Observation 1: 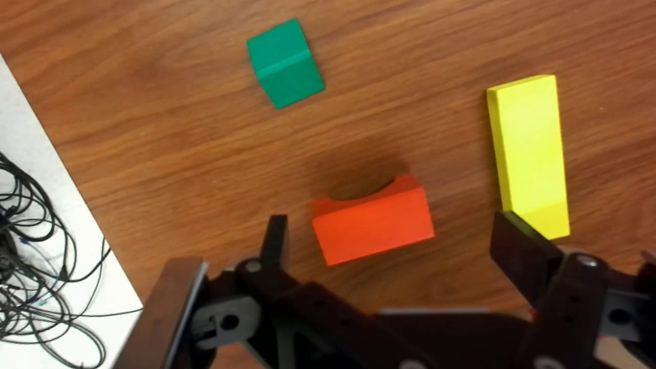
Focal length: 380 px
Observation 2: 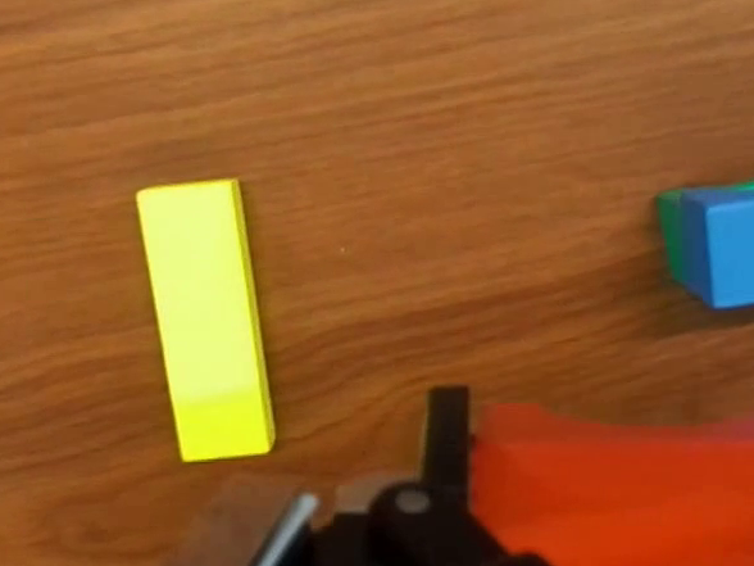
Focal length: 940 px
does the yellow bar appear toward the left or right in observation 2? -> left
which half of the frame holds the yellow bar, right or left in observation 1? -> right
